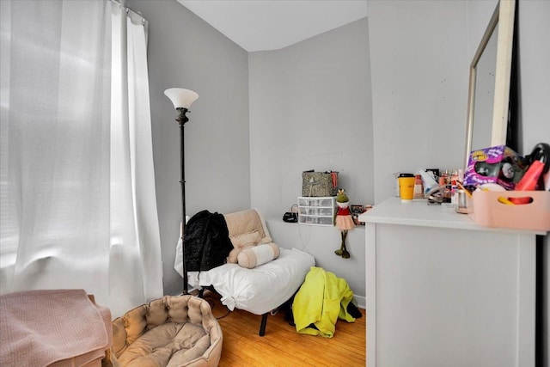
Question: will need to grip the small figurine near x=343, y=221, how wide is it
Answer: Approx. 0.6 feet

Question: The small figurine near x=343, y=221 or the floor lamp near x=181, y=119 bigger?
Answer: The floor lamp

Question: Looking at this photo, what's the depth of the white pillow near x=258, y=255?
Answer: Approx. 7.5 feet

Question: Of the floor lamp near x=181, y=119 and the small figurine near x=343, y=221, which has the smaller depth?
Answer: The floor lamp

